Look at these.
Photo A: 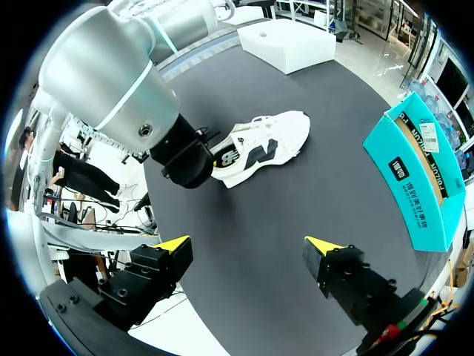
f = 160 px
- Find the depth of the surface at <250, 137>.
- about 33.7 cm
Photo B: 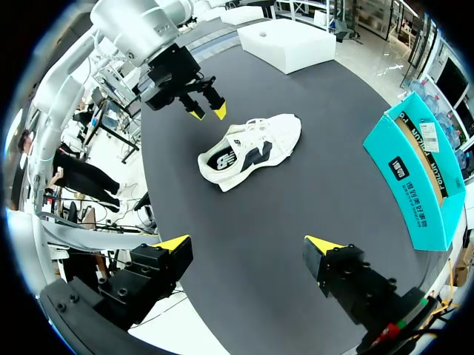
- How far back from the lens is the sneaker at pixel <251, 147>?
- about 33.9 cm
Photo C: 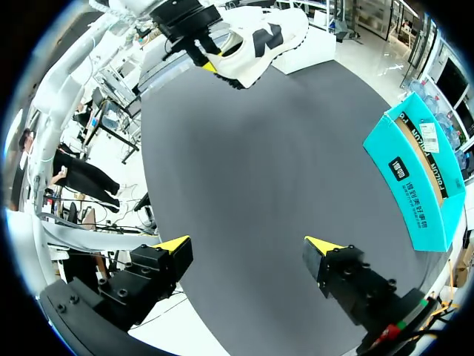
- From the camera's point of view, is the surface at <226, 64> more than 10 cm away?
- yes
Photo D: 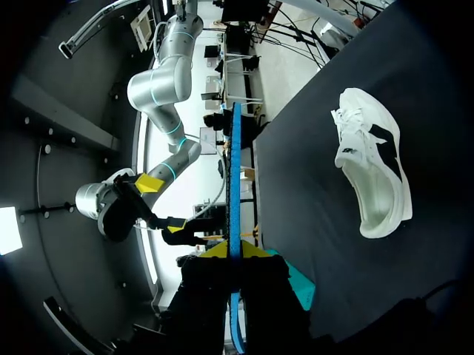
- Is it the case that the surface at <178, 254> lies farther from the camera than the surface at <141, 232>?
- yes
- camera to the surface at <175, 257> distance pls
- about 307.6 cm
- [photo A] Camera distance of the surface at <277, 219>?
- about 36.9 cm
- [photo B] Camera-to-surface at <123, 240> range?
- about 60.7 cm
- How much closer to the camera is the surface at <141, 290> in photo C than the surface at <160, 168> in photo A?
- 45.7 cm
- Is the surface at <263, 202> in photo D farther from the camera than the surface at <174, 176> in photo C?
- yes
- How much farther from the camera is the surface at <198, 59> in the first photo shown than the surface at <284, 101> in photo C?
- 23.9 cm
